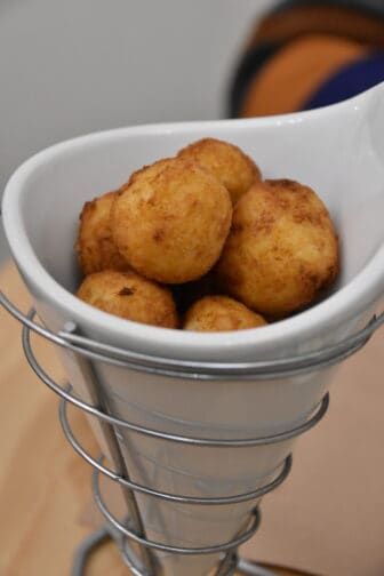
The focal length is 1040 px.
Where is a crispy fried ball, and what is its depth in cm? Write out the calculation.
Pixel: (279, 248)
Endpoints: (265, 314), (292, 181)
Apparent size = sqrt((292 - 265)^2 + (314 - 181)^2) = 136 px
Physical size ≈ 3.8 cm
Depth = focal length * physical size / apparent size = 1040 * 3.8 / 136 = 29.1 cm
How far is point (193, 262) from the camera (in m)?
0.277
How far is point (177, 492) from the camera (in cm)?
29.8
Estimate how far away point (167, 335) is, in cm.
24.4
